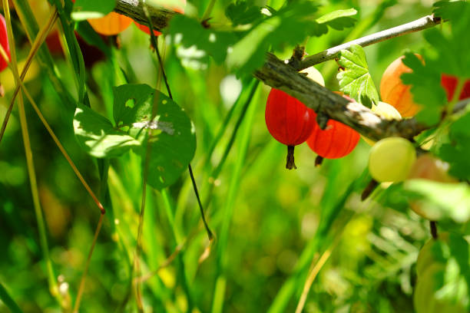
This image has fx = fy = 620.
The gooseberry at [290, 117] width?

1.4 centimeters

Next: overall length of the gooseberry at [290, 117].

2.6 centimeters

Is the tree branch at [332, 103] nearer to the camera than the sunlit leaf at [356, 76], or the other way round?

The tree branch

